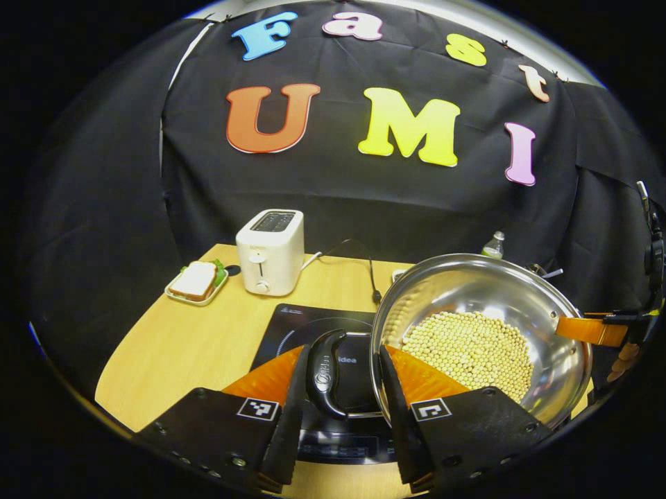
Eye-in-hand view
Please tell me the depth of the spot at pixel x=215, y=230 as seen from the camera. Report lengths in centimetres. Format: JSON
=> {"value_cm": 75.7}
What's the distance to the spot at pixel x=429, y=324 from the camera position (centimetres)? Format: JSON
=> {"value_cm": 20.8}
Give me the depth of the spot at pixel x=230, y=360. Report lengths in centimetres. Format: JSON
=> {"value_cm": 31.2}
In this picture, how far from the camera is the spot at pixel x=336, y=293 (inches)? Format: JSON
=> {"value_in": 20.8}
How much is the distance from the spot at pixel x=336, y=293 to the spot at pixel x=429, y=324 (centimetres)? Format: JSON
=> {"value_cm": 33.4}
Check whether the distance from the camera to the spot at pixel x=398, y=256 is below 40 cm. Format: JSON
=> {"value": false}
